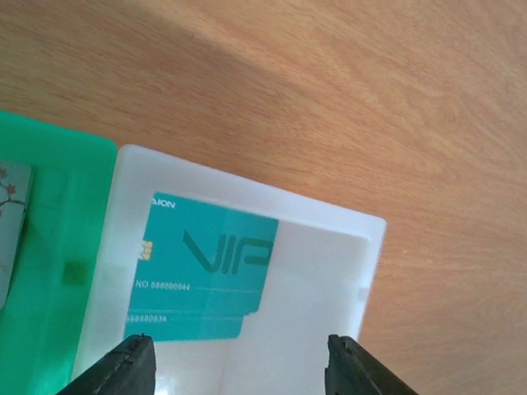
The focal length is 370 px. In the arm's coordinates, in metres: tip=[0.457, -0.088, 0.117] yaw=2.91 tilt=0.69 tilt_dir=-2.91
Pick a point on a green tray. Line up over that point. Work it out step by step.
Green tray: pixel (1, 364)
Where the gripper would land: (129, 276)
Gap right in the image ≈ -0.049 m
Gap up in the image ≈ -0.030 m
Image right, in the arm's axes = (cos(yaw), sin(yaw)) = (cos(2.91), sin(2.91)) = (-0.973, 0.230)
Image up, in the arm's axes = (-sin(yaw), cos(yaw)) = (-0.230, -0.973)
Move = gap right × image right + gap up × image up = -0.049 × (-0.973, 0.230) + (-0.030) × (-0.230, -0.973) = (0.055, 0.018) m
New position = tip + move = (0.457, -0.088) + (0.055, 0.018) = (0.512, -0.070) m
Length of the move = √(0.055² + 0.018²) = 0.058 m
Already lined up (within 0.02 m)? 0.058 ≥ 0.02, so no
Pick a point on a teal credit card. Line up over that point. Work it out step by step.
Teal credit card: pixel (204, 260)
Where the gripper would land: (129, 276)
Gap right in the image ≈ 0.037 m
Gap up in the image ≈ 0.001 m
Image right, in the arm's axes = (cos(yaw), sin(yaw)) = (cos(2.91), sin(2.91)) = (-0.973, 0.230)
Image up, in the arm's axes = (-sin(yaw), cos(yaw)) = (-0.230, -0.973)
Move = gap right × image right + gap up × image up = 0.037 × (-0.973, 0.230) + 0.001 × (-0.230, -0.973) = (-0.036, 0.008) m
New position = tip + move = (0.457, -0.088) + (-0.036, 0.008) = (0.421, -0.080) m
Length of the move = √((-0.036)² + 0.008²) = 0.037 m
Already lined up (within 0.02 m)? 0.037 ≥ 0.02, so no
